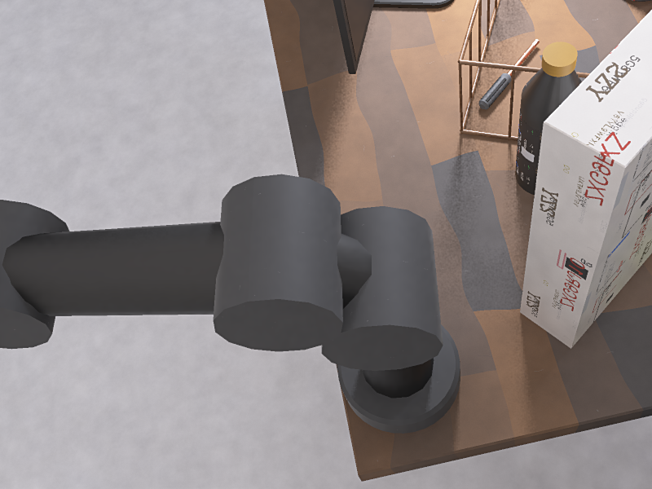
Input: The screwdriver at (503,81) and the point at (635,60): which is further from the camera? Answer in a sentence.
Output: Comparing the screwdriver at (503,81) with the point at (635,60), the object at greater depth is the screwdriver at (503,81).
Input: how far apart the screwdriver at (503,81) and the point at (185,371)
(Unit: centimeters) Answer in a sentence.
Output: The vector from the screwdriver at (503,81) to the point at (185,371) has a length of 101.6 cm.
Input: Please identify which of the point at (242,340) and the point at (466,198) is nearest the camera. Answer in a sentence.
Output: The point at (242,340) and the point at (466,198) differ in depth, and the closer of them is the point at (242,340).
Input: Report the depth value at the point at (46,329). (Unit: centimeters) Answer in a sentence.
Output: The estimated depth of the point at (46,329) from the camera is 60.4 cm.
